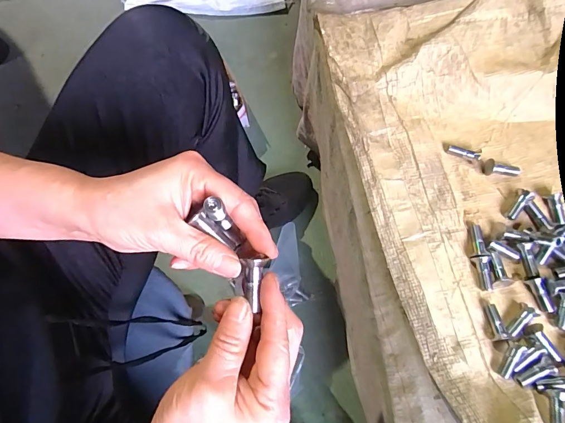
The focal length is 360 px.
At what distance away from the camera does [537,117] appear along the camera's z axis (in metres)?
0.440

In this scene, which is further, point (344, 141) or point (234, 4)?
point (234, 4)

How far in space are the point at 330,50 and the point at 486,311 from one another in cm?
34.6

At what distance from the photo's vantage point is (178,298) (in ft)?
1.687

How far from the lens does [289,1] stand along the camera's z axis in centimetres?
89.5

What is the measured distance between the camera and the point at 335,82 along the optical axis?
0.447m

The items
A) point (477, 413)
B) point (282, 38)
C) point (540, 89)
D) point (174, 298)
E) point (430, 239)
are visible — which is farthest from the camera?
point (282, 38)

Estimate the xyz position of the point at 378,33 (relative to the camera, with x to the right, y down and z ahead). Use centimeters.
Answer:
(11.9, -22.2, 45.1)

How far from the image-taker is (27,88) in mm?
879

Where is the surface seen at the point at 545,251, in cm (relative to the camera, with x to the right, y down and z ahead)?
(27.5, 4.2, 37.8)

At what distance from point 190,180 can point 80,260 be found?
236 mm

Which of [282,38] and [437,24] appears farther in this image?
[282,38]

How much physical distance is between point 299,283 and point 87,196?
1.627 feet

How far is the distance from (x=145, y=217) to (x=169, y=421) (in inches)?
4.47

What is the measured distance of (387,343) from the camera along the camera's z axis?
0.384m

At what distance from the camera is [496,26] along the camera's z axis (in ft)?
1.436

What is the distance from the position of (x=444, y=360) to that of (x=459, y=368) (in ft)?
0.051

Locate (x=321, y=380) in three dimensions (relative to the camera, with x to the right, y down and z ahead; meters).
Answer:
(0.068, 0.294, 0.629)

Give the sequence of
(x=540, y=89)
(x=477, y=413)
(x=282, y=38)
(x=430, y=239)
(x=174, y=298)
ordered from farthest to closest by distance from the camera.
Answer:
(x=282, y=38) → (x=174, y=298) → (x=540, y=89) → (x=430, y=239) → (x=477, y=413)

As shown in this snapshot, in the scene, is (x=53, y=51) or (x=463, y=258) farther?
(x=53, y=51)

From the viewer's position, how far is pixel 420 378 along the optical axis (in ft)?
1.165

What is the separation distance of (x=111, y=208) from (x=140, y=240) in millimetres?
25

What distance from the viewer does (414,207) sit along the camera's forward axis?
1.283 ft
